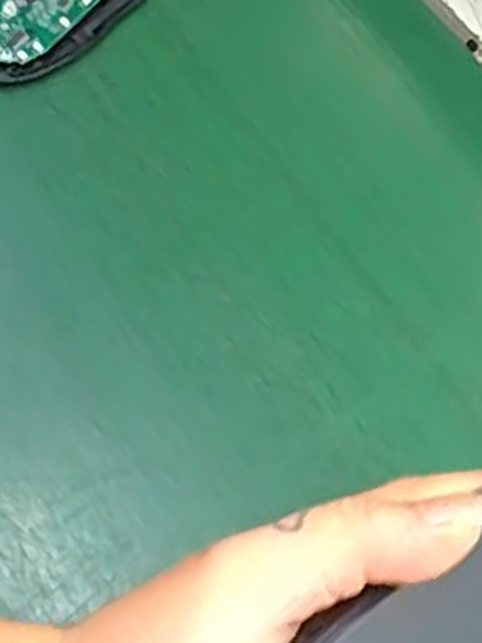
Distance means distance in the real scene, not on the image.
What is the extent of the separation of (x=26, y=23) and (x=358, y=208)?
0.17 m

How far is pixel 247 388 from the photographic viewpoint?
360 millimetres

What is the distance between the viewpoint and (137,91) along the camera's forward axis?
415 millimetres

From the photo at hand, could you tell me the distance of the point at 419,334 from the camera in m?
0.39

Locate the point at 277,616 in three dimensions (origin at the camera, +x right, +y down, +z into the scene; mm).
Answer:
(8, 65, 210)

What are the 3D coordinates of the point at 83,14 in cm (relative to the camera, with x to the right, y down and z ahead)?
(-7.3, -14.4, 43.0)

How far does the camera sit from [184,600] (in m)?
0.22

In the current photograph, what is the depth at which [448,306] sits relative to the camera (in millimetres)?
396

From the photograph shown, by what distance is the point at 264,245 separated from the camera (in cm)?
39.4

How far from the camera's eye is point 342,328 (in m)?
0.38

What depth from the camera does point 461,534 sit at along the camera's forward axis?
0.693 ft

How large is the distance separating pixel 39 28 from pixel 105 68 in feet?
0.12

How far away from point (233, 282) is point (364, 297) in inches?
2.19

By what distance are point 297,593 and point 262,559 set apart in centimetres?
1.1

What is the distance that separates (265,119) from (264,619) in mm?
264

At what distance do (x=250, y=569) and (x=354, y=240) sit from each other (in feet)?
0.70

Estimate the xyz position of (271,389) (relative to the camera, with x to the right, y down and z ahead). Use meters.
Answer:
(0.012, 0.026, 0.361)

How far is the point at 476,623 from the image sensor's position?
0.23 metres
